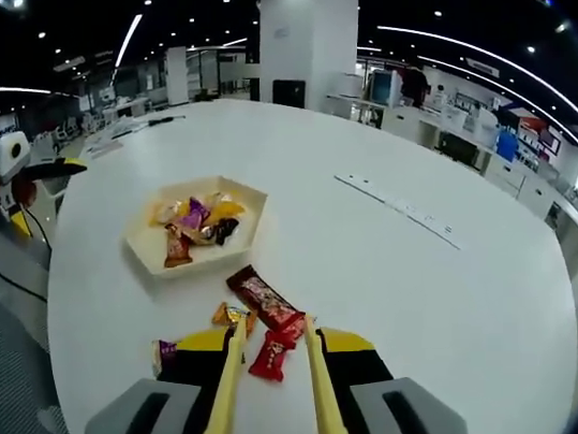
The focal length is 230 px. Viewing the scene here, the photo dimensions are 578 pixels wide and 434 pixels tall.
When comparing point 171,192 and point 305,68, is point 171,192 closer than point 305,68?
Yes

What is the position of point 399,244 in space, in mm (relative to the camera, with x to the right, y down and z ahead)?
(166, 39, 311)

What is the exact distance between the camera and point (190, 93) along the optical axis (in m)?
5.327

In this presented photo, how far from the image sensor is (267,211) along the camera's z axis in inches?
14.16

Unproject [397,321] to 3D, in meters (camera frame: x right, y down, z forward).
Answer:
(0.119, 0.110, 0.207)

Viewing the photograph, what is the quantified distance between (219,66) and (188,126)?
6209 mm

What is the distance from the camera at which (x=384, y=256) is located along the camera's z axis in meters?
0.289

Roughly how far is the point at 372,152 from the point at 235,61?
6.617 meters

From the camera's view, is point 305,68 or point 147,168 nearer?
point 147,168

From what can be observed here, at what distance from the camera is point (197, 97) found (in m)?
5.504

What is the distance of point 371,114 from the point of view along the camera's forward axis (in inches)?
133.25

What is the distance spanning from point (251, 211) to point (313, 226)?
0.097 metres

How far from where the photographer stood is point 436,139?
2459 mm

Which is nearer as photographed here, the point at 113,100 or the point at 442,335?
the point at 442,335

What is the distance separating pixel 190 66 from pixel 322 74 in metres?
4.663

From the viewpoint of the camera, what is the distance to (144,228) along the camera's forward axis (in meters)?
0.292

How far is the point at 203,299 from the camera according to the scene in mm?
221

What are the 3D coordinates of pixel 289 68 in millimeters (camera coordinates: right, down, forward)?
(27, -2037, 2624)

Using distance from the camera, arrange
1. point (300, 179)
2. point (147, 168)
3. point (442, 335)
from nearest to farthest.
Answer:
point (442, 335) < point (300, 179) < point (147, 168)

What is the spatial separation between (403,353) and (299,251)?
17.8cm

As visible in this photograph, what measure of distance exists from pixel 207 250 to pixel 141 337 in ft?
0.450

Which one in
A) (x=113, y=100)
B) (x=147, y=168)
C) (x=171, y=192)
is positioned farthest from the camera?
(x=113, y=100)

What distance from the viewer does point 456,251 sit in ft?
0.984
